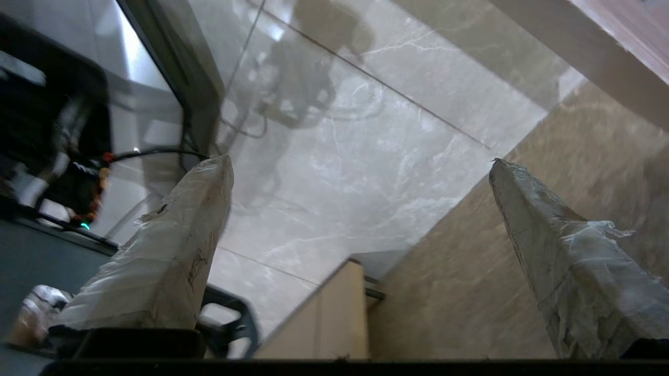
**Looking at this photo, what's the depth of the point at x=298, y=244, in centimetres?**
87.4

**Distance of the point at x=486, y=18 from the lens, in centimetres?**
54.5

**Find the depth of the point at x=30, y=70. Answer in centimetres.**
37.8

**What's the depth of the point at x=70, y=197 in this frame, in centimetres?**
50.3

